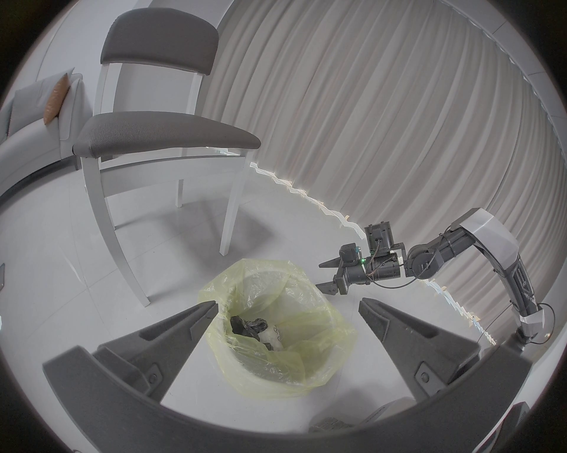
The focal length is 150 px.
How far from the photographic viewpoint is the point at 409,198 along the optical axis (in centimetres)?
100.4

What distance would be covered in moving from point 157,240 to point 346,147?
1.36 metres

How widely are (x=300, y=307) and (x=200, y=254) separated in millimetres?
427

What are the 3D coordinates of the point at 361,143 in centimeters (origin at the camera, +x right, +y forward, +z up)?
(60.8, 102.7, 65.7)

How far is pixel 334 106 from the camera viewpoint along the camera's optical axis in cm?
98.1

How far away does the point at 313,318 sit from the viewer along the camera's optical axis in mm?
306

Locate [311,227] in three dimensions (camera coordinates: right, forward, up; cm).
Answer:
(18.9, 103.1, -0.1)

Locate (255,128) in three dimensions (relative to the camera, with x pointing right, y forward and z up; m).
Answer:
(-0.285, 1.349, 0.983)

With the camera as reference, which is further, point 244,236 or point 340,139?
point 340,139

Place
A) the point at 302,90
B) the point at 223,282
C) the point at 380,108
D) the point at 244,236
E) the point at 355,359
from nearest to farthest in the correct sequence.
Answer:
the point at 223,282 < the point at 355,359 < the point at 244,236 < the point at 380,108 < the point at 302,90

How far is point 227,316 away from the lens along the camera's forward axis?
0.709ft

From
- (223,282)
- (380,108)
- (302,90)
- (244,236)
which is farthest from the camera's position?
(302,90)

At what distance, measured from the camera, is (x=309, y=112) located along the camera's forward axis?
1102mm

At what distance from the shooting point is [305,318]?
12.57 inches

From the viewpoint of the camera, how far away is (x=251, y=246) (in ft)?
2.24

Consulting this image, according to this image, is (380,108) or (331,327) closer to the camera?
(331,327)

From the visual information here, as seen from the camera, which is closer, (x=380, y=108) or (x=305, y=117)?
(x=380, y=108)

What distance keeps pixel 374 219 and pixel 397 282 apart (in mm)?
551

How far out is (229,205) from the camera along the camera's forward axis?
18.16 inches

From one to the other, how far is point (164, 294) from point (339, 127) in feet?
4.87

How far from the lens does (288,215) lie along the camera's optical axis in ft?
3.38

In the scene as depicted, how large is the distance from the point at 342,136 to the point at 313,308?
1.24m

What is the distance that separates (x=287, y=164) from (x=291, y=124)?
0.38m
